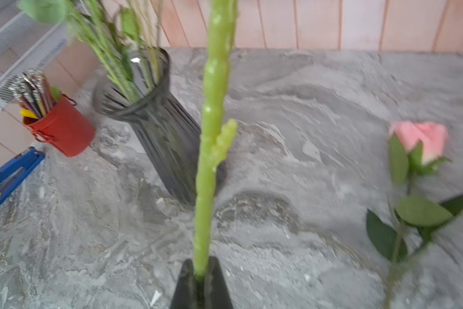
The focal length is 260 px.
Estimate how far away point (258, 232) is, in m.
0.35
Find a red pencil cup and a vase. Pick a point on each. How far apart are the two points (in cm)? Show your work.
Red pencil cup: pixel (62, 127), depth ≈ 55.4 cm
Vase: pixel (167, 129), depth ≈ 32.0 cm
Gap across the image ≈ 25.8 cm
Depth gap = 55.4 - 32.0 = 23.4 cm
Total distance = √(gap across the image² + depth gap²) = √(25.8² + 23.4²) = 34.8 cm
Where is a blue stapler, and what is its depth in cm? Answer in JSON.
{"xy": [1, 182], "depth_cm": 59.7}
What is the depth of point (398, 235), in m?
0.28
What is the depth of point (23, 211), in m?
0.56
